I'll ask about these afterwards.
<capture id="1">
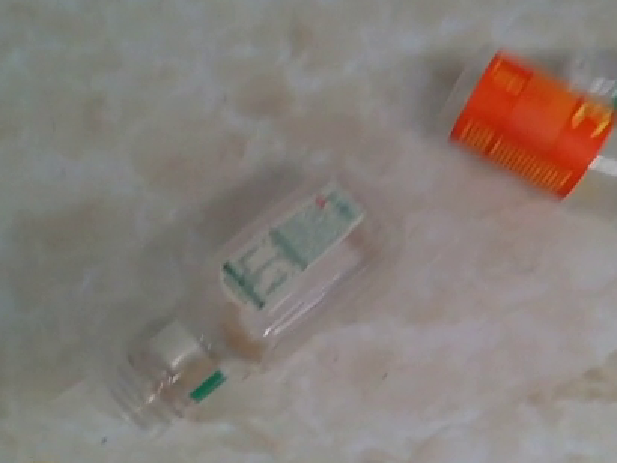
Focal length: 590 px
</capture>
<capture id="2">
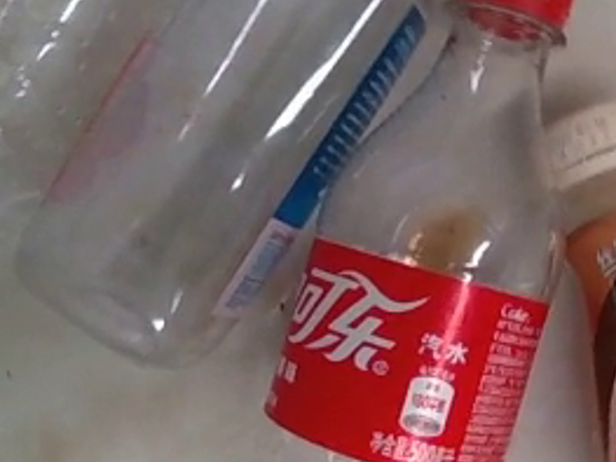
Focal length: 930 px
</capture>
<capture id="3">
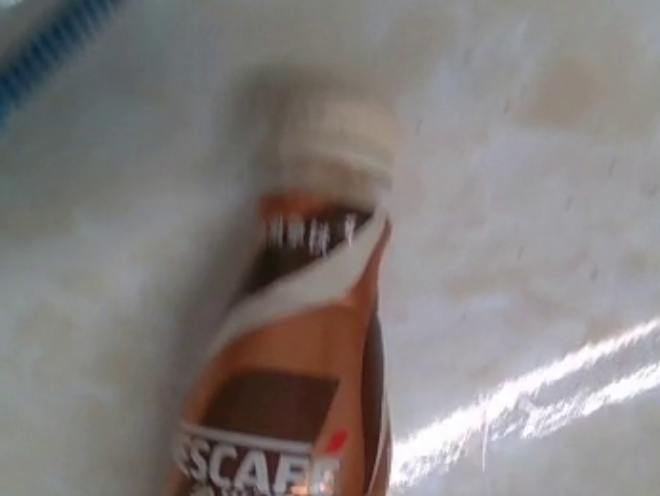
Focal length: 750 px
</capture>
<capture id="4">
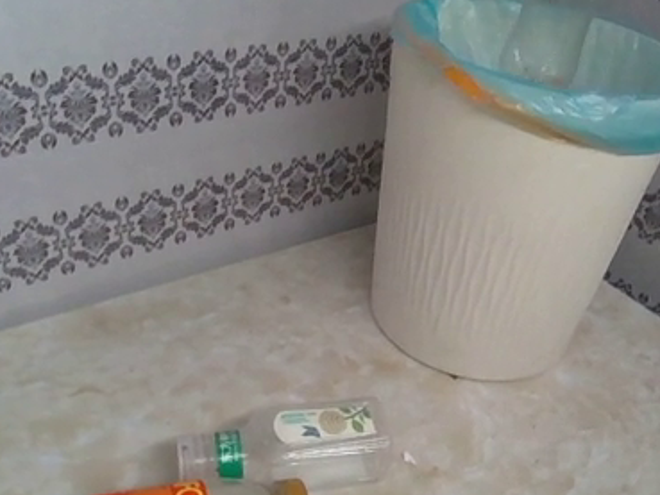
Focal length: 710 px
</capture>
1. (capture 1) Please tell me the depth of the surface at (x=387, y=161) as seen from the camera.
The estimated depth of the surface at (x=387, y=161) from the camera is 14.7 inches.
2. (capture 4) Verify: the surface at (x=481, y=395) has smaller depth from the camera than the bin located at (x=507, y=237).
no
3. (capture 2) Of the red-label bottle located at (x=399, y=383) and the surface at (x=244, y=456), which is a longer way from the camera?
Of the red-label bottle located at (x=399, y=383) and the surface at (x=244, y=456), the more remote from the camera is the surface at (x=244, y=456).
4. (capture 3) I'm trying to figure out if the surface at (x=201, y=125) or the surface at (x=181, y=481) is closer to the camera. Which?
In the depth comparison of the surface at (x=201, y=125) and the surface at (x=181, y=481), the closer one is the surface at (x=181, y=481).
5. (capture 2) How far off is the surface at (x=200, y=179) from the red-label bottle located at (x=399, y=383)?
The straight-line distance between the red-label bottle located at (x=399, y=383) and the surface at (x=200, y=179) is 2.8 inches.
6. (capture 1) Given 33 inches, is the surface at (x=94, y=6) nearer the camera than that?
yes
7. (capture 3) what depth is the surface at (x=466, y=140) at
Seen from the camera, the surface at (x=466, y=140) lies at a depth of 9.2 inches.
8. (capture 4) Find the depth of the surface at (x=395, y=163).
The estimated depth of the surface at (x=395, y=163) from the camera is 24.8 inches.
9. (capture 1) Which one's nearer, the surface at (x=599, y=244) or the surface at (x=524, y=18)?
Of the surface at (x=524, y=18) and the surface at (x=599, y=244), the one nearer the lens is the surface at (x=599, y=244).
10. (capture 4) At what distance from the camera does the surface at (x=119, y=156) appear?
The depth of the surface at (x=119, y=156) is 26.5 inches.
